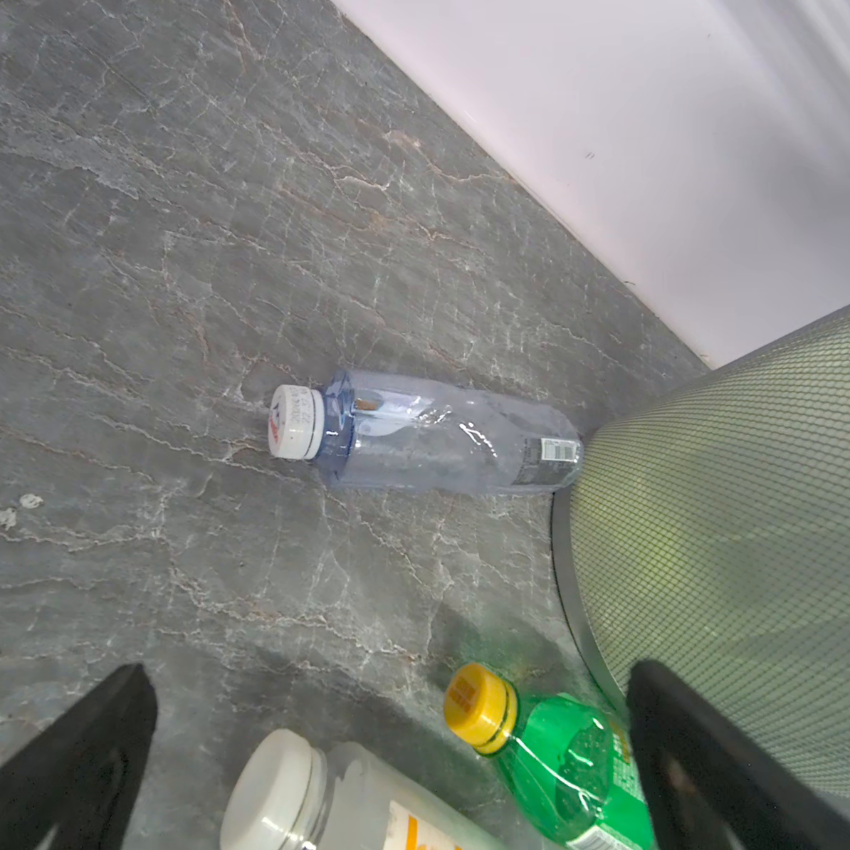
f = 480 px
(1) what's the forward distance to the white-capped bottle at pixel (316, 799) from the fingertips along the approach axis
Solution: The axial distance from the jaws to the white-capped bottle at pixel (316, 799) is 35 millimetres.
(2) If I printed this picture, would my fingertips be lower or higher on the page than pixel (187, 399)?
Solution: In the picture, the fingertips appear lower than pixel (187, 399).
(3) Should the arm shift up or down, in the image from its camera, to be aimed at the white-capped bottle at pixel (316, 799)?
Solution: From the wrist cam's viewpoint, getting the tool on the white-capped bottle at pixel (316, 799) means going down.
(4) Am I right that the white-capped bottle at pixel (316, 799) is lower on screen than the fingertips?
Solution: Yes.
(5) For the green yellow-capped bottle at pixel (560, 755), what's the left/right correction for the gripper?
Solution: The TCP must translate sideways to align with the green yellow-capped bottle at pixel (560, 755), by 83 millimetres right.
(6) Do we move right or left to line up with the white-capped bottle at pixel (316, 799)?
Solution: The white-capped bottle at pixel (316, 799) is positioned to the gripper's left.
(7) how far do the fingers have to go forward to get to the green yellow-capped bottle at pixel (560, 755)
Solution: The fingertips would draw even with the green yellow-capped bottle at pixel (560, 755) after a forward move of 68 millimetres.
